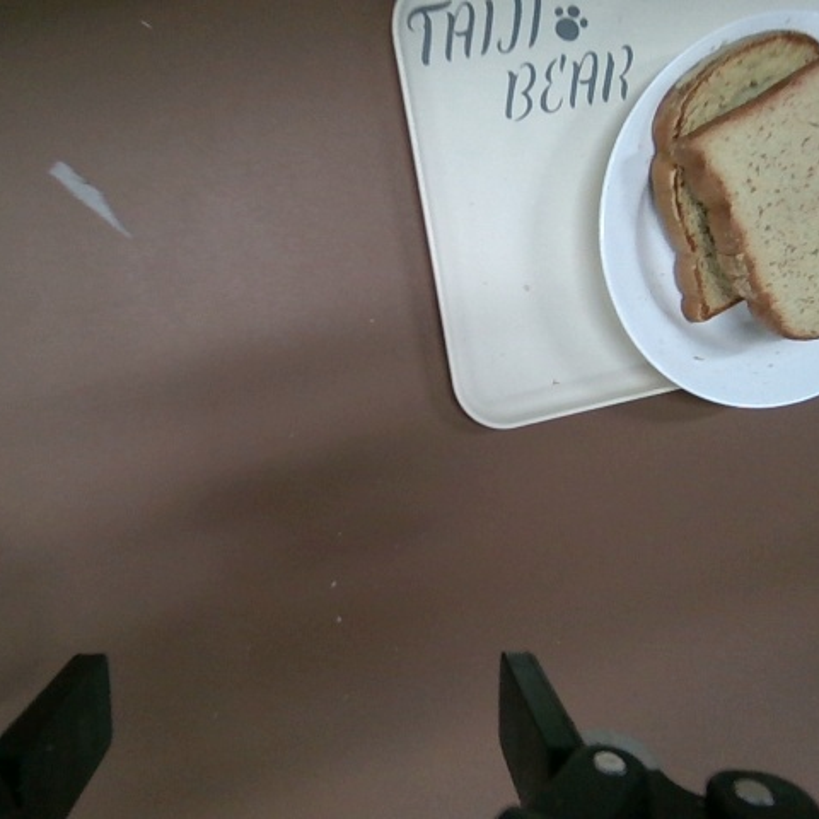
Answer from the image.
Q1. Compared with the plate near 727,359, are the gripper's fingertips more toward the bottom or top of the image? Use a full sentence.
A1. The gripper's fingertips are closer to the bottom edge than the plate near 727,359.

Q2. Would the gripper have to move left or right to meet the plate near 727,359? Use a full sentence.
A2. Horizontally, the plate near 727,359 is offset from the gripper to the right.

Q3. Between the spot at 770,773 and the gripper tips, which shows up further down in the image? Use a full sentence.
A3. The spot at 770,773 is further down in the image.

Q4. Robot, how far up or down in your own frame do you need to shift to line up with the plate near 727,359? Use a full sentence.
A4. On the wrist cam picture, the plate near 727,359 is away from where the fingers aim, vertically, by 7.6 cm up.

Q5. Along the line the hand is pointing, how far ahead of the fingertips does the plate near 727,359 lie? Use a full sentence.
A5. In the gripper's forward direction, the gap from the tips to the plate near 727,359 measures 25.5 cm.

